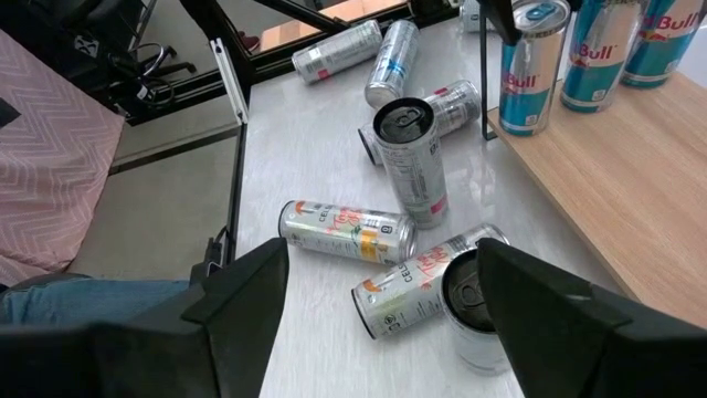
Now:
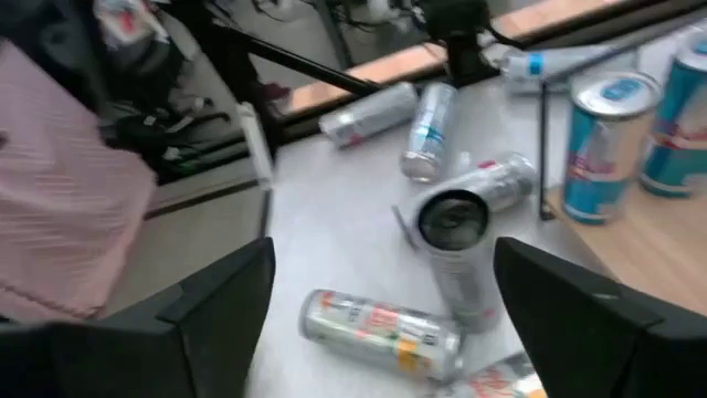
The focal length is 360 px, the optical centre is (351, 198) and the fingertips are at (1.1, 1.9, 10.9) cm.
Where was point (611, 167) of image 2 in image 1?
[534, 80]
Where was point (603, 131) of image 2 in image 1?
[526, 47]
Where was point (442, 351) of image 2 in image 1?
[396, 237]
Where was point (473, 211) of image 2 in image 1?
[420, 113]
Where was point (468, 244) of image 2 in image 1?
[415, 138]
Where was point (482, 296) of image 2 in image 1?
[429, 191]
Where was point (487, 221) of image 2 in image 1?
[432, 121]
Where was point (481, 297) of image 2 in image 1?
[428, 192]
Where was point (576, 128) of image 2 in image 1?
[506, 47]
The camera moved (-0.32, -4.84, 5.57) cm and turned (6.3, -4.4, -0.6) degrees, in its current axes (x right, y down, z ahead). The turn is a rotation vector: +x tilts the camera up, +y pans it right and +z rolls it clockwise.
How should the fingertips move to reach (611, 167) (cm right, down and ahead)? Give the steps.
Match in image 1: (534, 80)
Lens distortion: small
With the camera's turn undone = (534, 80) rotated by (-6.3, 4.4, 0.6) degrees = (565, 121)
Disparity in x = 565 − 611 = -46 px
Pixels from centre = 565 − 351 = 214 px
Depth = (focal length × move right − pixels from centre × move ahead) / disparity = (360 × (-0.32) − 214 × 5.57) / (-46) = (-115.2 − 1191.98) / (-46) = -1307.18 / (-46) = 28.4 cm
Right of the camera ≈ 20.8 cm
Down from the camera ≈ -2.5 cm
Offset = (right, down, depth) − fingertips = (20.8, -2.5, 28.4) − (1.1, 1.9, 10.9) = (19.7, -4.4, 17.5) cm
Between the fingers? no
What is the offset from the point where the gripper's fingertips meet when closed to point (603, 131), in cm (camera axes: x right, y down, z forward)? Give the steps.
Match in image 1: (526, 47)
Lens distortion: small
With the camera's turn undone = (526, 47) rotated by (-6.3, 4.4, 0.6) degrees = (555, 89)
Disparity in x = 555 − 603 = -48 px
Pixels from centre = 555 − 351 = 204 px
Depth = (focal length × move right − pixels from centre × move ahead) / disparity = (360 × (-0.32) − 204 × 5.57) / (-48) = (-115.2 − 1136.28) / (-48) = -1251.48 / (-48) = 26.1 cm
Right of the camera ≈ 18.5 cm
Down from the camera ≈ -5.0 cm
Offset = (right, down, depth) − fingertips = (18.5, -5.0, 26.1) − (1.1, 1.9, 10.9) = (17.4, -6.9, 15.2) cm
Between the fingers? no
